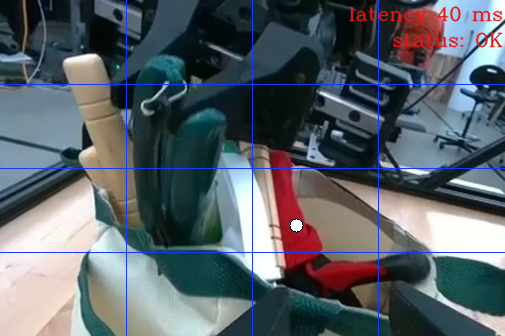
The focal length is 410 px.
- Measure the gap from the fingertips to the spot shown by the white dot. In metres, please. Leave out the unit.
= 0.145
